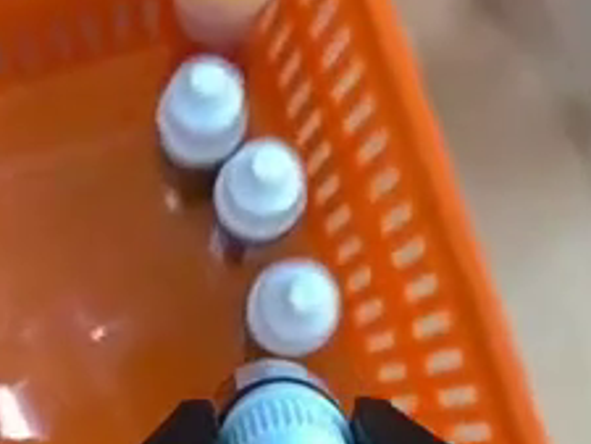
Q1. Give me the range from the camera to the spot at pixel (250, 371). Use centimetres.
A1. 11 centimetres

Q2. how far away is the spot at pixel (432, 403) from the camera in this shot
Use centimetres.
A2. 16 centimetres

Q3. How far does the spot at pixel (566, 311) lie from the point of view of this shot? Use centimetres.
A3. 21 centimetres

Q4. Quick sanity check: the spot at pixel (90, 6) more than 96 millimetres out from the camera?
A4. yes

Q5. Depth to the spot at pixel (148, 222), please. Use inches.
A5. 8 inches

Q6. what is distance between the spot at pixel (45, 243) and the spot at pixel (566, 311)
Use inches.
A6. 5 inches

